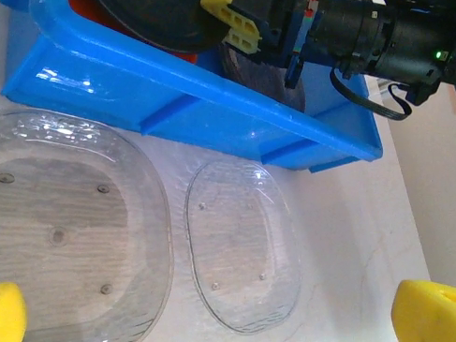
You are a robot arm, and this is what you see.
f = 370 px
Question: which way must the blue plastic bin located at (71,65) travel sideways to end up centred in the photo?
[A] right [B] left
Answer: A

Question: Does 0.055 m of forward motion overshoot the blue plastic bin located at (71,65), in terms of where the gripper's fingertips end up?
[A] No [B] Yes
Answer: A

